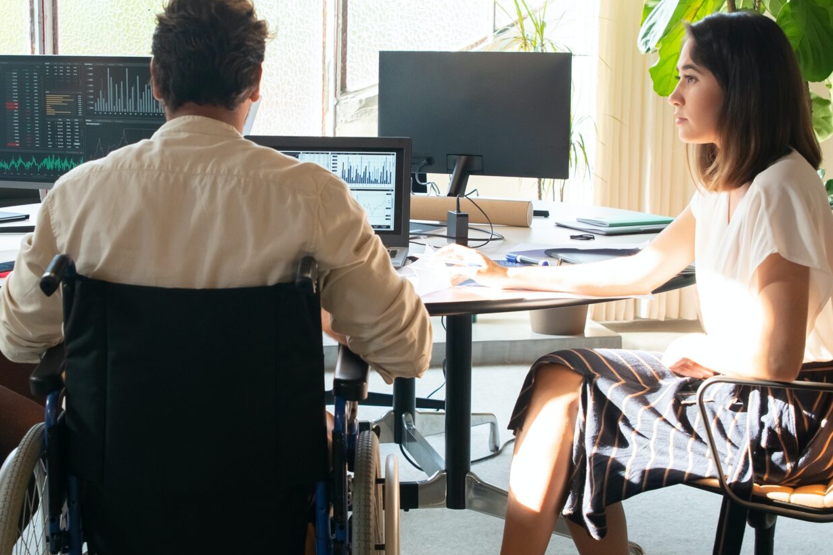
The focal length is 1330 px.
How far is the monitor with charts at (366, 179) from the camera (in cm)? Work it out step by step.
Edge pixels: (251, 139), (410, 139)
Physical size ≈ 33.7 cm
Apparent size = 410 − 251 = 159 px
Depth = focal length × physical size ÷ apparent size = 1330 × 33.7 ÷ 159 = 281.9 cm
